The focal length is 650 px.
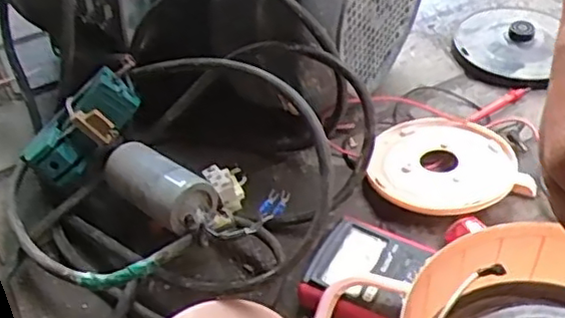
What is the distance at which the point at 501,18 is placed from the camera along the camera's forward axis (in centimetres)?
82.5

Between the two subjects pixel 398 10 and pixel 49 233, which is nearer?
pixel 49 233

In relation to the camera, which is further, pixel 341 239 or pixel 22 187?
pixel 22 187

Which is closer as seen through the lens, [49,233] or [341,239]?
[341,239]

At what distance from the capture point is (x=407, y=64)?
783 millimetres

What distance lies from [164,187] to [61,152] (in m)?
0.124

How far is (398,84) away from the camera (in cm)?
74.8

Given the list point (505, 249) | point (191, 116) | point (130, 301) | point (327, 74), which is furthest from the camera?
point (191, 116)

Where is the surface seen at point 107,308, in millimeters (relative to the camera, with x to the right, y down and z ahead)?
(-148, 127, 553)

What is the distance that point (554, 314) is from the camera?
0.307m

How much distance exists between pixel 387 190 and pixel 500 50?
0.275 m

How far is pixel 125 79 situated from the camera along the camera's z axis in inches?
24.74

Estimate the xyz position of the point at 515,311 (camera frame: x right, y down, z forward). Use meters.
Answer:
(0.111, 0.073, 0.310)

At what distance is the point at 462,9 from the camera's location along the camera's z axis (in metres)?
0.879

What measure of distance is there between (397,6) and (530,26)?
0.205 m

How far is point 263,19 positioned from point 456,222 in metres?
0.244

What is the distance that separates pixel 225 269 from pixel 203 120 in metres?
0.182

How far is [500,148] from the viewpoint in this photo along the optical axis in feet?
2.112

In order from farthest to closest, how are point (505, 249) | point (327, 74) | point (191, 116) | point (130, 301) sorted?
point (191, 116) > point (327, 74) > point (130, 301) > point (505, 249)

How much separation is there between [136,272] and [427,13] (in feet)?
1.793

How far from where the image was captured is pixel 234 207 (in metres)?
0.594

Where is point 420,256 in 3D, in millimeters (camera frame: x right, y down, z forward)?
(113, 80, 533)

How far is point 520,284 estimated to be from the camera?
321 mm
